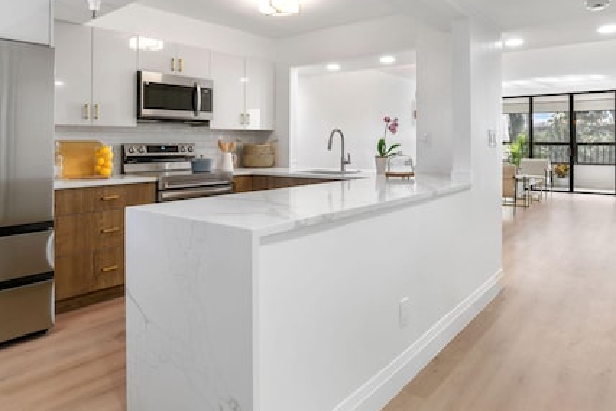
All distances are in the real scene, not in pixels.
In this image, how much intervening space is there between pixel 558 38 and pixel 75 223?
13.3 ft

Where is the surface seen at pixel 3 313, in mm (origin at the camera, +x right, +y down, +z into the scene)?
(-1703, 606, 2831)

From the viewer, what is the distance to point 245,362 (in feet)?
4.87

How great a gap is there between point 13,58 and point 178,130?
205 cm

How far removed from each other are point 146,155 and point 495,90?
298cm

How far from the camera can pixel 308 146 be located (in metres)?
7.14

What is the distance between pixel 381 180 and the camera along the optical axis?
318 centimetres

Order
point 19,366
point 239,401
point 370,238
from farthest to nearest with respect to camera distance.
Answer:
1. point 19,366
2. point 370,238
3. point 239,401

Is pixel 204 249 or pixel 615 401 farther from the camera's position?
pixel 615 401

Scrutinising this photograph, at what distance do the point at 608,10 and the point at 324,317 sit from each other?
3.07 m

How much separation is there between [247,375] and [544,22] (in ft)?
11.3

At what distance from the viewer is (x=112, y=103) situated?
161 inches

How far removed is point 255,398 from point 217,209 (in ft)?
2.28

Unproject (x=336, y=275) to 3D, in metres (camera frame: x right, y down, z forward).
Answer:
(0.11, 0.26, 1.84)

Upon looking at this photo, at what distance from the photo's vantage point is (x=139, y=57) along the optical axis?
13.8 ft

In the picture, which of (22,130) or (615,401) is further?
(22,130)

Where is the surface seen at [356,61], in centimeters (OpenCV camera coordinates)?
(49, -143, 500)

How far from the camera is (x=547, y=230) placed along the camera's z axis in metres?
6.48

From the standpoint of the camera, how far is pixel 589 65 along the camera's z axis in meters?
7.68

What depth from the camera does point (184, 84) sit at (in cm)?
450

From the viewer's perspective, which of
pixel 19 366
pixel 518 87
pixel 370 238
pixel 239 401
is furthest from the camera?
pixel 518 87

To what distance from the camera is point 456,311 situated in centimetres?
297

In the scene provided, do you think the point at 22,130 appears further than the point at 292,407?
Yes
